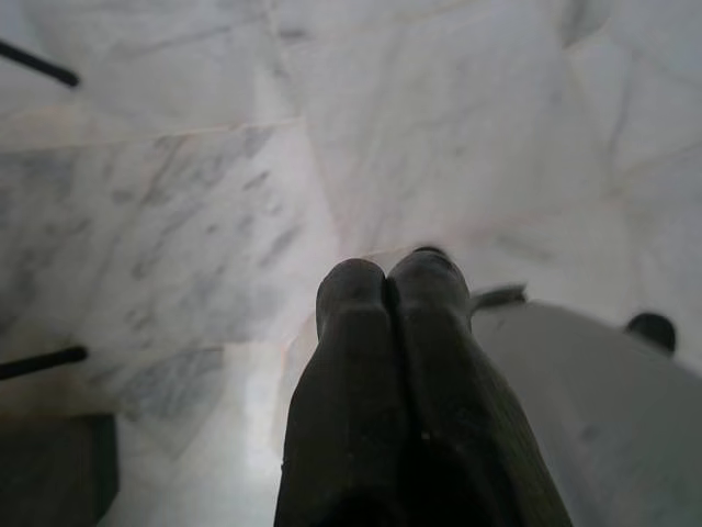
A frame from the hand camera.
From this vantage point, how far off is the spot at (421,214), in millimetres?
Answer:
628
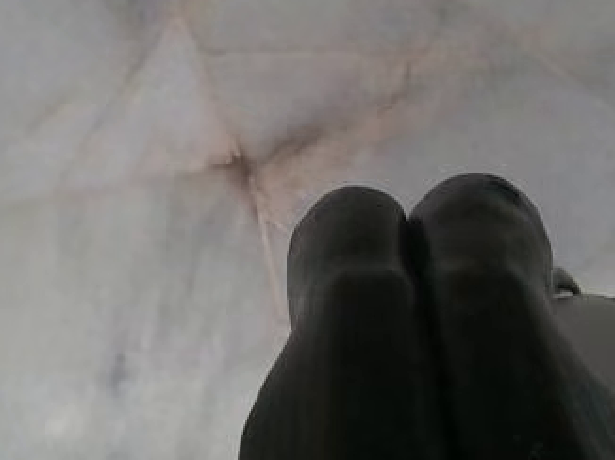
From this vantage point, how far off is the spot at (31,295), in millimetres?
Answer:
680
